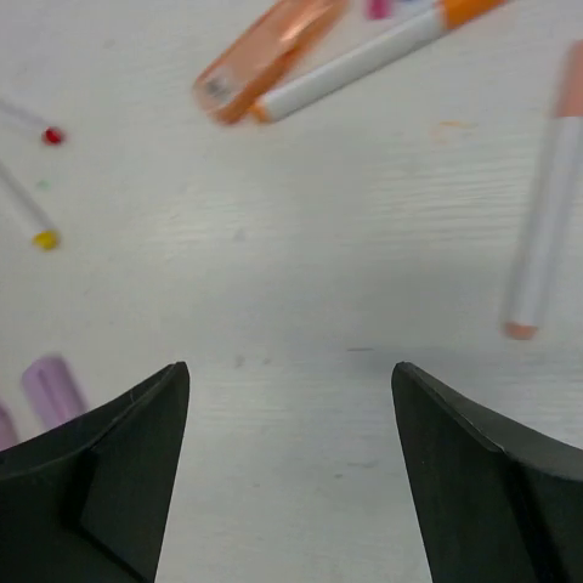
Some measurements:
- jaw tip to the orange highlighter at 282,35 distance: 6.0 inches
